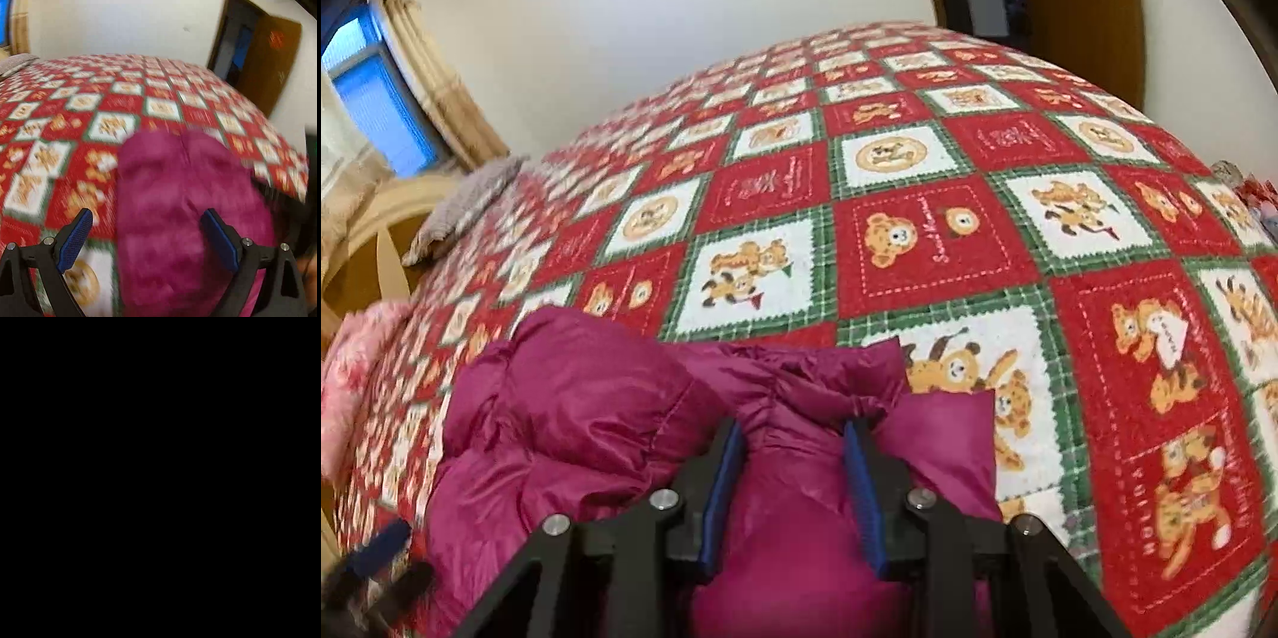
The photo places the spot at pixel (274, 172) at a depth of 254 millimetres.
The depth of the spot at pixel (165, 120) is 286 millimetres.
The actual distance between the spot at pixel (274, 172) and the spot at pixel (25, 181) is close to 439 millimetres.
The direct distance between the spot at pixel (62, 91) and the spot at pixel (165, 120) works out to 299 millimetres.
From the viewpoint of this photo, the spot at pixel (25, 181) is 141 millimetres away.
